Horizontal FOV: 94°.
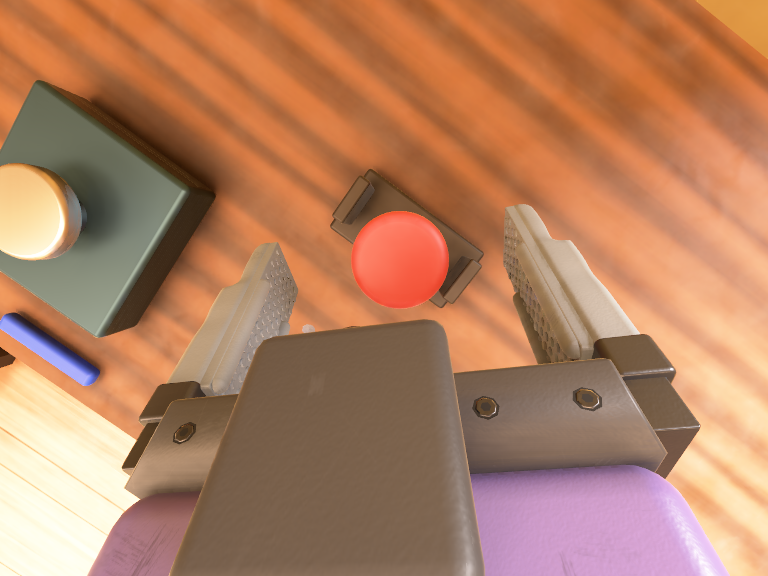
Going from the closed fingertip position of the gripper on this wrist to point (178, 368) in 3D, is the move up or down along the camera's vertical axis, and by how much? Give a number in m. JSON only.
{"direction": "down", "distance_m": 0.039}

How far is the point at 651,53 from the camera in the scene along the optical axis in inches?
11.03

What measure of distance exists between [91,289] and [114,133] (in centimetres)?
12.3

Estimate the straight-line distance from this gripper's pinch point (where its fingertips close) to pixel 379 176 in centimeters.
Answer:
15.6

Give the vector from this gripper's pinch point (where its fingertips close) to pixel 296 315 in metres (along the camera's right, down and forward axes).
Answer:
(-0.083, 0.041, 0.169)

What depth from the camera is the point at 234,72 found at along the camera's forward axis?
29.9cm

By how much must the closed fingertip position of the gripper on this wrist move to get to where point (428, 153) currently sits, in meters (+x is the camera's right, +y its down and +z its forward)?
(0.034, -0.097, 0.143)

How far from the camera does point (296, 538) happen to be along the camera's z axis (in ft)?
0.12

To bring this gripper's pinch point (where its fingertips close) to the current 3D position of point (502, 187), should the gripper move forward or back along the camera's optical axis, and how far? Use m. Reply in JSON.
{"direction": "forward", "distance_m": 0.143}

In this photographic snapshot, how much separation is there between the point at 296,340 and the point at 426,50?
12.18 inches

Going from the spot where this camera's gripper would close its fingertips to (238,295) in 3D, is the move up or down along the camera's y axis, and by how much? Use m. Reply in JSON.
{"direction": "down", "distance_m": 0.018}

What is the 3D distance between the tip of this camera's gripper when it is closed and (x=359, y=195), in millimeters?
111

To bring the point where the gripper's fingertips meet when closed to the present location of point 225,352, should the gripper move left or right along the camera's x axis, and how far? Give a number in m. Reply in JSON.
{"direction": "left", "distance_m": 0.051}

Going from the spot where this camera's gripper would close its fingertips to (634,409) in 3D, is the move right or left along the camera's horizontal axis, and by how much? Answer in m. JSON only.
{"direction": "right", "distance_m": 0.039}

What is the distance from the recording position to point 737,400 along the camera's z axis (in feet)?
1.04

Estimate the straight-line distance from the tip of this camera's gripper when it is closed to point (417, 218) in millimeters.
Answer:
34

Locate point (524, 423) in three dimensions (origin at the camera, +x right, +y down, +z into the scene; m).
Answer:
(0.025, 0.024, 0.063)

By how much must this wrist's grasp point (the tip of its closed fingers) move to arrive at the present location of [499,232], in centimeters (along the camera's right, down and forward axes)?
(9.5, -3.2, 14.9)

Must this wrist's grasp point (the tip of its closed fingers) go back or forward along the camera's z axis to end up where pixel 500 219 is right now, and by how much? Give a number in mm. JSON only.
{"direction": "forward", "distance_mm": 147}

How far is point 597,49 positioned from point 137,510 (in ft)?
1.24
